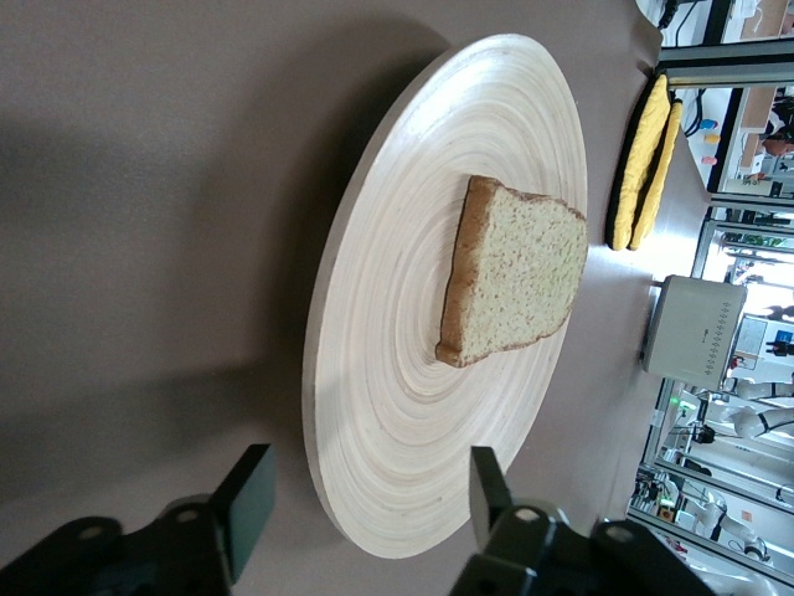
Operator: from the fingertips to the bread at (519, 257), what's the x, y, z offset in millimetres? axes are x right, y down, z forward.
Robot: 89, -93, 155
